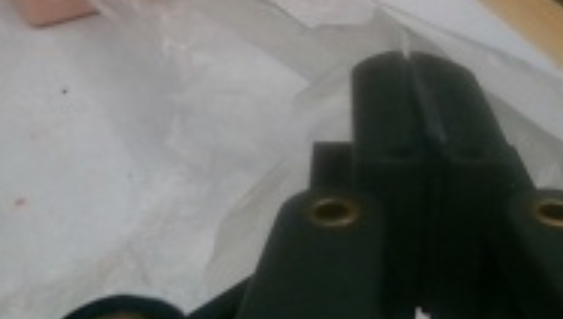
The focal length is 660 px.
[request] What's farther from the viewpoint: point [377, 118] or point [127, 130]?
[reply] Point [127, 130] is the more distant one.
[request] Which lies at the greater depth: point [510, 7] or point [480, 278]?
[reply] Looks like point [510, 7].
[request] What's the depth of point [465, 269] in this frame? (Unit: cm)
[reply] It's about 8.1 centimeters away.
